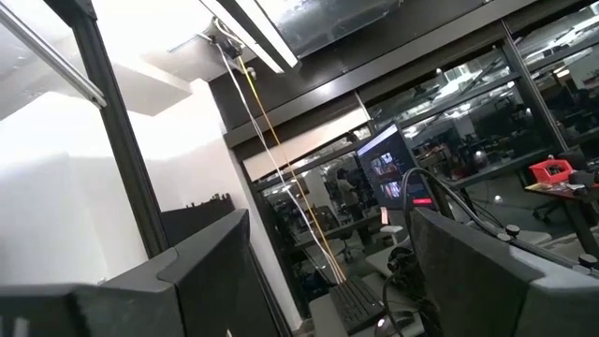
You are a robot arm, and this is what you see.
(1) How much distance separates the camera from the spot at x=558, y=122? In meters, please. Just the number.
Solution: 3.232
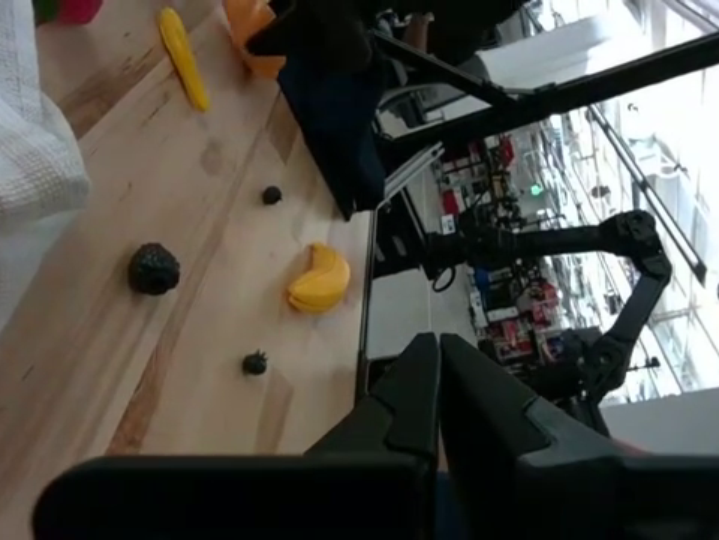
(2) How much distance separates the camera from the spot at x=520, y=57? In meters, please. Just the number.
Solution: 3.417
